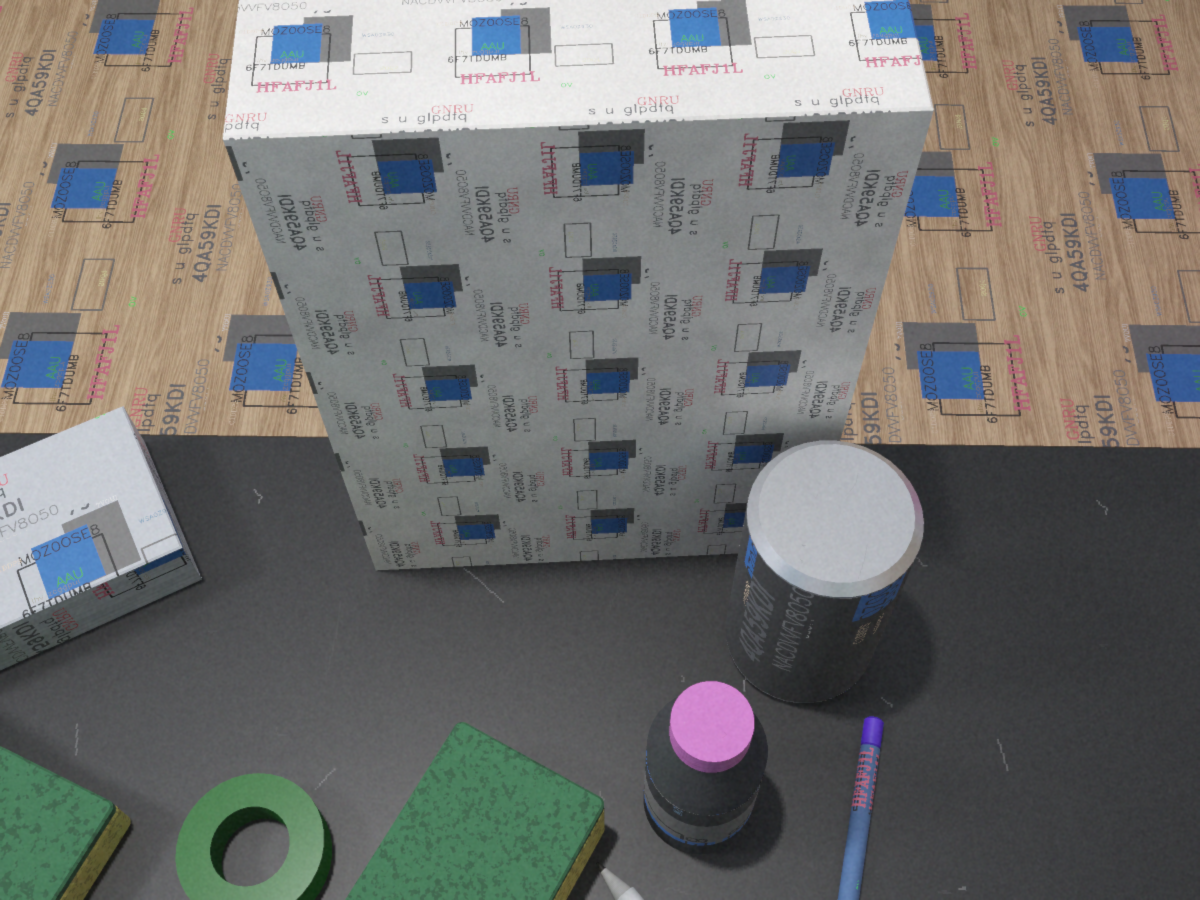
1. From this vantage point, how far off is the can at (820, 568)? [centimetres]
50.4
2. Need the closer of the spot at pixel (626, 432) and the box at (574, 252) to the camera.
box at (574, 252)
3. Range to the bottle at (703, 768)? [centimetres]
49.7
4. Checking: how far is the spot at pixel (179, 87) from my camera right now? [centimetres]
191.0
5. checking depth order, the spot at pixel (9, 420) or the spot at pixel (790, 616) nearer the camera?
spot at pixel (790, 616)
